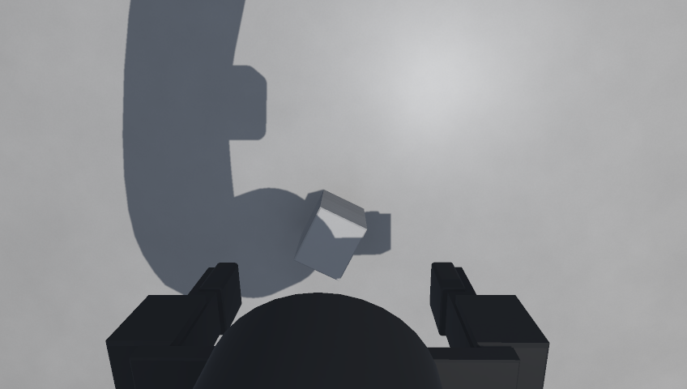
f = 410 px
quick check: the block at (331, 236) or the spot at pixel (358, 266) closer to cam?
block at (331, 236)
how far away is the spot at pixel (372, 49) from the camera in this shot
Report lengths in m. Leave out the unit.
0.235
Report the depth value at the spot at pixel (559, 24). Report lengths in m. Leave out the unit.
0.232
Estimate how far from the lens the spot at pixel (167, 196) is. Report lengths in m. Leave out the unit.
0.257
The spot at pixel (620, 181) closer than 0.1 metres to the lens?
No.
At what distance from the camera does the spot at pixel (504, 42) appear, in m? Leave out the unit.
0.234
